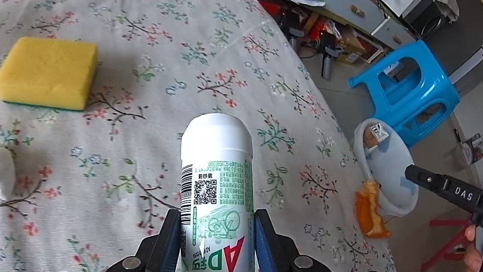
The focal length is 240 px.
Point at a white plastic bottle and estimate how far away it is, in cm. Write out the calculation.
Location: (217, 157)
Opposite edges: (180, 230), (253, 230)
Size in the image = 253 - 180 = 73 px
Physical size ≈ 3.2 cm
Distance = focal length · physical size / size in the image = 240 · 3.2 / 73 = 10.5 cm
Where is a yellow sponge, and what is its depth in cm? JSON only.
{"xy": [46, 74], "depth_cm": 15.5}
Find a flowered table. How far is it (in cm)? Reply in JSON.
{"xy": [146, 18], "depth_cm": 26.8}
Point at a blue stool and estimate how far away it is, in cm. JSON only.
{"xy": [404, 85], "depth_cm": 100.5}
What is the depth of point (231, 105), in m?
0.26
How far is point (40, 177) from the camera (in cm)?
15.3
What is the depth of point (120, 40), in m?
0.24
